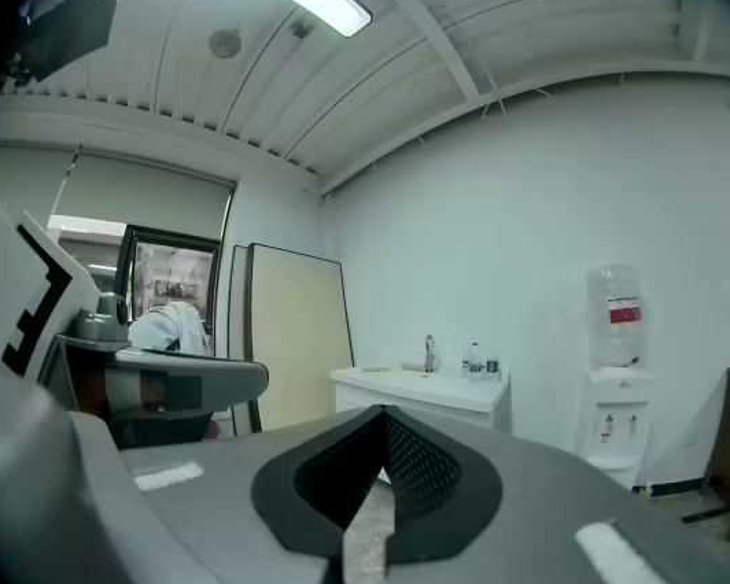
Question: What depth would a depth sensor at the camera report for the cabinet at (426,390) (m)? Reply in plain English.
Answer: It's about 0.87 meters away.

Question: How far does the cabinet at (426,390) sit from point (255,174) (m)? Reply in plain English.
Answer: I'd say 2.51 meters.

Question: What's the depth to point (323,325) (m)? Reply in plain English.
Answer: Looks like 1.83 meters.

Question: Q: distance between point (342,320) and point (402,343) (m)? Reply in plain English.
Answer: It's about 0.69 meters.

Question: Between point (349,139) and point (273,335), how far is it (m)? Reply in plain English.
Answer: approx 1.93 meters

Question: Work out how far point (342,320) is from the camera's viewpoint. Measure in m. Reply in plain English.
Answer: I'd estimate 1.99 meters.

